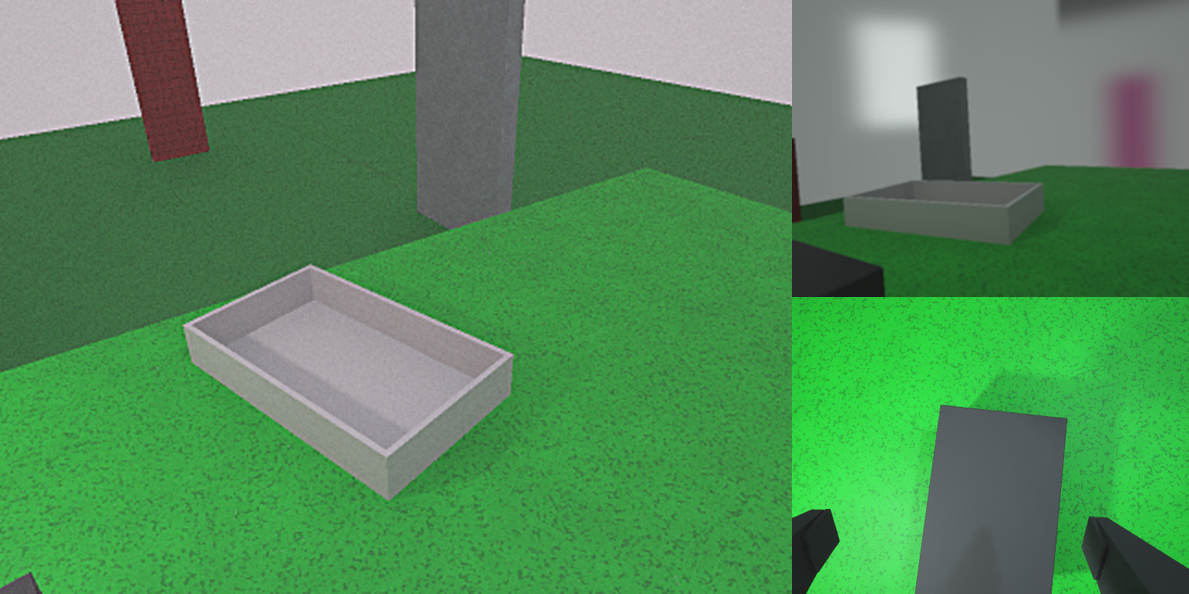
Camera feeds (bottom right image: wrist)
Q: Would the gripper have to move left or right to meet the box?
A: Right.
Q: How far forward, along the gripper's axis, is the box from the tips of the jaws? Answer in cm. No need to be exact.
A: About 9 centimetres, forward only.
